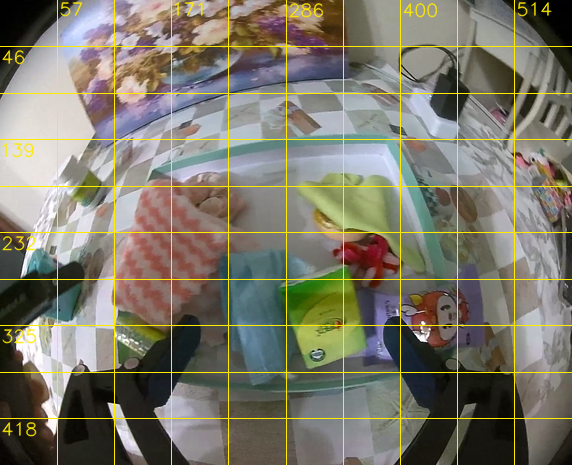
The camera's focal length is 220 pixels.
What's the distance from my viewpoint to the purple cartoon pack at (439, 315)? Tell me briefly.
12.2 cm from the camera.
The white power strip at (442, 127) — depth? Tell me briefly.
The camera is 22.9 cm from the white power strip at (442, 127).
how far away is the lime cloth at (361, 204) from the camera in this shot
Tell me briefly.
The lime cloth at (361, 204) sits about 16.9 cm away.
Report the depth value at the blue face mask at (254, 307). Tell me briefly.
Looks like 13.8 cm.
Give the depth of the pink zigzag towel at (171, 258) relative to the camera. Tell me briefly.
The depth is 15.0 cm.
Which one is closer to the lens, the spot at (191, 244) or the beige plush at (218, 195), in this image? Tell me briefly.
Going with the spot at (191, 244).
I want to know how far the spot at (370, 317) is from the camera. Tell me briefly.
Estimated at 15.3 cm.
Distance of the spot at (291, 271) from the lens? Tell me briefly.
It's 16.0 cm away.
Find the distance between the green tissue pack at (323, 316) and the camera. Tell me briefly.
I'd estimate 13.6 cm.
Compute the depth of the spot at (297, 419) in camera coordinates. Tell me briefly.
The spot at (297, 419) sits about 13.8 cm away.
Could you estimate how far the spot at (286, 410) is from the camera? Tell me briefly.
Estimated at 14.3 cm.
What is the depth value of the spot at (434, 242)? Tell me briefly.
Its depth is about 15.9 cm.
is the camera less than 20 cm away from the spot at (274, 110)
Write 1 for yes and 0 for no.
0
